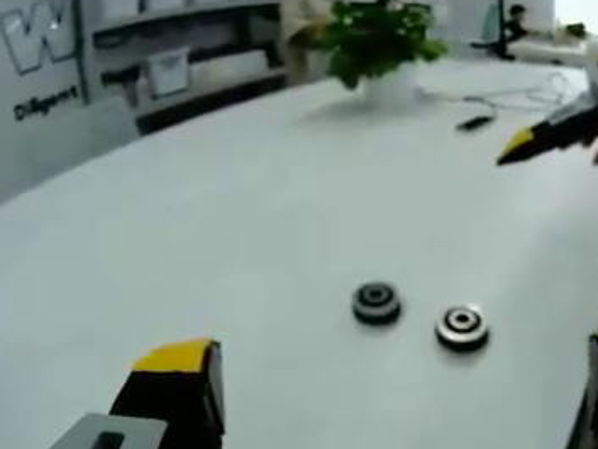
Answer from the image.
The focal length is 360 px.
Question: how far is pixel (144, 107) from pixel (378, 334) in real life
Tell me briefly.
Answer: ~86.6 inches

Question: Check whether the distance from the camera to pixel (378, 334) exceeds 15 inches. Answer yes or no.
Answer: no

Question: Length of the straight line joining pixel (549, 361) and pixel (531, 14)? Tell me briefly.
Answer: Somewhere around 202.9 inches.

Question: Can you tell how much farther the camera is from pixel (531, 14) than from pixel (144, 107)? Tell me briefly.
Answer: Close to 55.0 inches.

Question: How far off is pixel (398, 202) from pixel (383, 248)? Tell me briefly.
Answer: approx 4.2 inches

